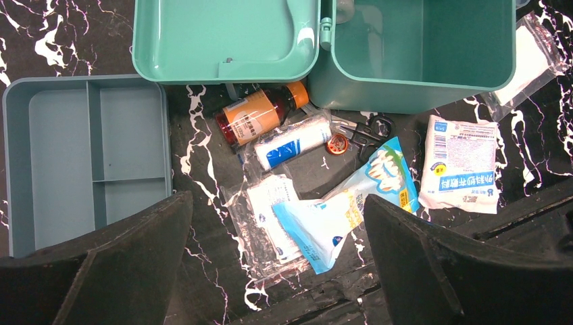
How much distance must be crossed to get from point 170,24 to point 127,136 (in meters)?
0.134

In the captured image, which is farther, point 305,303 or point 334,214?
point 305,303

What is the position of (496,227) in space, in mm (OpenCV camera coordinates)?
(276, 80, 370)

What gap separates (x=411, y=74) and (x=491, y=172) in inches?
5.98

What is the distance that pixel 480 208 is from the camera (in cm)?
34.9

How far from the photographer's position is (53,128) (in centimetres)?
31.4

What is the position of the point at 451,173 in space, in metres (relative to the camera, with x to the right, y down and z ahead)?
(0.201, 0.010, 0.343)

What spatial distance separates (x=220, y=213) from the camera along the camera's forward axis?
0.332m

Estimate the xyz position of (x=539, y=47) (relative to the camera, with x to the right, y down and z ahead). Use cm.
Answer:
(33.5, -15.2, 37.4)

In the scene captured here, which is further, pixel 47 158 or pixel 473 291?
pixel 47 158

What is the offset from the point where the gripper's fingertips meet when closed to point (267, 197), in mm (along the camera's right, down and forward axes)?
(-13, 17, 174)

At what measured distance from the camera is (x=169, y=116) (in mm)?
329

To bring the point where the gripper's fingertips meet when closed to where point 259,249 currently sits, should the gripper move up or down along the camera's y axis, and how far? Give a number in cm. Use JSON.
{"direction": "down", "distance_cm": 7.8}

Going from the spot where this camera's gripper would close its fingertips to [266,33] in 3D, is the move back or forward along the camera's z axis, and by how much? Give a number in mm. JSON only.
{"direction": "forward", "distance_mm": 105}

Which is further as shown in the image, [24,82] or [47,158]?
[47,158]

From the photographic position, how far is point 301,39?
0.243 meters

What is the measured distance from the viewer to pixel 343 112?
35.0 centimetres

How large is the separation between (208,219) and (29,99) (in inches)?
9.12

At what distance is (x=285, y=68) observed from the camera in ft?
0.787

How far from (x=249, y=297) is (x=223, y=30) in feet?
0.920

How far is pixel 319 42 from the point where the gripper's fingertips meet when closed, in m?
0.143

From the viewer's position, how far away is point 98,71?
322 millimetres

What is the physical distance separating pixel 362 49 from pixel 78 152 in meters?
0.348

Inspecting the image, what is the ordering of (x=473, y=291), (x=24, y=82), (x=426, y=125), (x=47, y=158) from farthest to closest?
(x=426, y=125)
(x=47, y=158)
(x=24, y=82)
(x=473, y=291)

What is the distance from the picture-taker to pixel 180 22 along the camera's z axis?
0.259m

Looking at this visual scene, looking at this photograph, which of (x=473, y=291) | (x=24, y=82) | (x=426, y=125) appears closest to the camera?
(x=473, y=291)

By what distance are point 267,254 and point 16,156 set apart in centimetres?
27.9
